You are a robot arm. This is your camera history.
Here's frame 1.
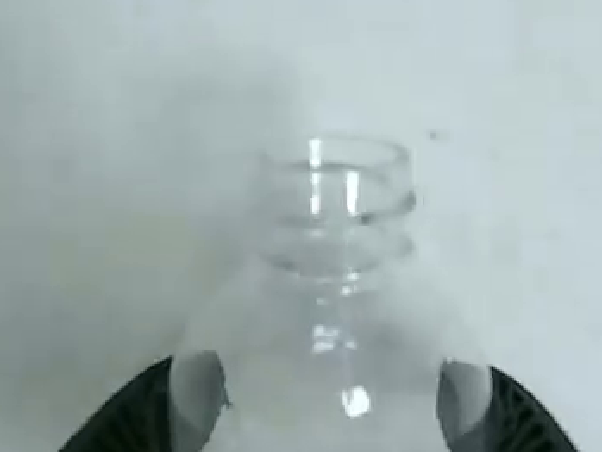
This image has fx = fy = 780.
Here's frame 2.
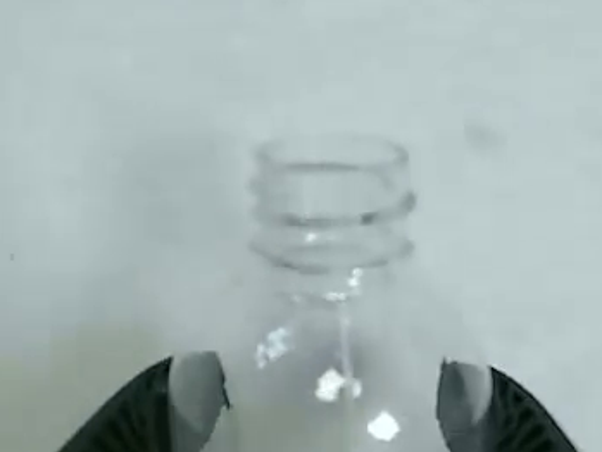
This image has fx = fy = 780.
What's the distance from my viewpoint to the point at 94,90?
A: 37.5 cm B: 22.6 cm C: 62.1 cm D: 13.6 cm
D
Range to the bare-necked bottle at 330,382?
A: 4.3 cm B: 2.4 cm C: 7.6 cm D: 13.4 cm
D
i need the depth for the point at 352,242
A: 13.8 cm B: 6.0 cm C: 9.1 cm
A
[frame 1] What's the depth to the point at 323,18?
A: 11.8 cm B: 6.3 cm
A
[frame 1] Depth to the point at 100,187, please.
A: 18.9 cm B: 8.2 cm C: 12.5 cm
C
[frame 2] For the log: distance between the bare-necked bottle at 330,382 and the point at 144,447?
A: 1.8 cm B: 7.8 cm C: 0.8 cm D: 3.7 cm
D
